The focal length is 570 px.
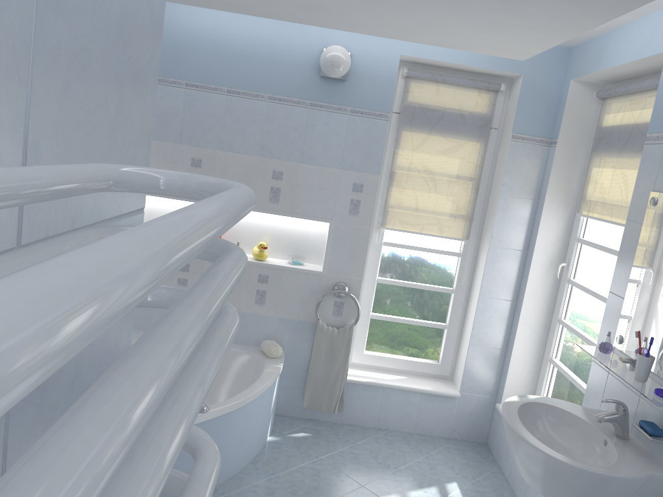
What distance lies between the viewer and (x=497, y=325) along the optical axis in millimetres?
3748

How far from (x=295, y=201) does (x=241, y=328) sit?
2.95ft

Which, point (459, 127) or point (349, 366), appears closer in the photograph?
point (459, 127)

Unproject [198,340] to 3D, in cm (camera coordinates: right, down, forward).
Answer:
(-5, 3, 22)

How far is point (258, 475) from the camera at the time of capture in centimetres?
309

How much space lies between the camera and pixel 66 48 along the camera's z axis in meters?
0.37

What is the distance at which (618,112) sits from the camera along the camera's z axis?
3.13 metres

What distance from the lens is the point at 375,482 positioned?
321 centimetres

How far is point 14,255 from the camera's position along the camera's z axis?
0.26m

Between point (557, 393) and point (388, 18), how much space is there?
2.34 meters

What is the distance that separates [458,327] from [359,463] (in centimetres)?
116

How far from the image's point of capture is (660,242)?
2282 millimetres

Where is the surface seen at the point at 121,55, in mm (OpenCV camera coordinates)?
(-171, -157, 467)

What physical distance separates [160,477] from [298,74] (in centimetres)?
347

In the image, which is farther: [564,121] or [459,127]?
[459,127]

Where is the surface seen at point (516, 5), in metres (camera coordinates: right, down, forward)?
(0.69, -0.91, 2.14)

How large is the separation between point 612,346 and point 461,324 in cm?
158

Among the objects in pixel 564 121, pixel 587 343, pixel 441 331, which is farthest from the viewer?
pixel 441 331

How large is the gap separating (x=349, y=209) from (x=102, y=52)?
319 cm

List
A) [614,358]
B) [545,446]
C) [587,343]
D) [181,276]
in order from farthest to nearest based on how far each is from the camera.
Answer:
1. [181,276]
2. [587,343]
3. [614,358]
4. [545,446]

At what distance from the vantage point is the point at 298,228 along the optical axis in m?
3.82

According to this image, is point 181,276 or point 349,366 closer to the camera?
point 181,276

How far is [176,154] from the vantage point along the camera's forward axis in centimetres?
354
